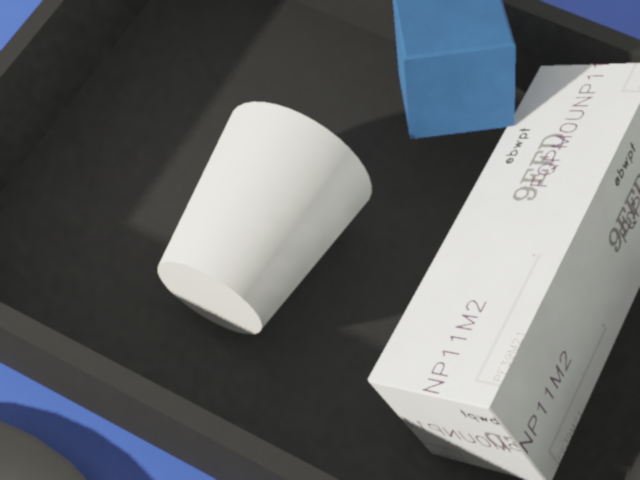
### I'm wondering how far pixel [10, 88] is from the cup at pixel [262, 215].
17.0 centimetres

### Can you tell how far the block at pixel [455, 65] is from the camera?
56.2 centimetres

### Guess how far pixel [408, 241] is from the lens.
63.0 centimetres

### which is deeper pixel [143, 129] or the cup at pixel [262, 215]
pixel [143, 129]

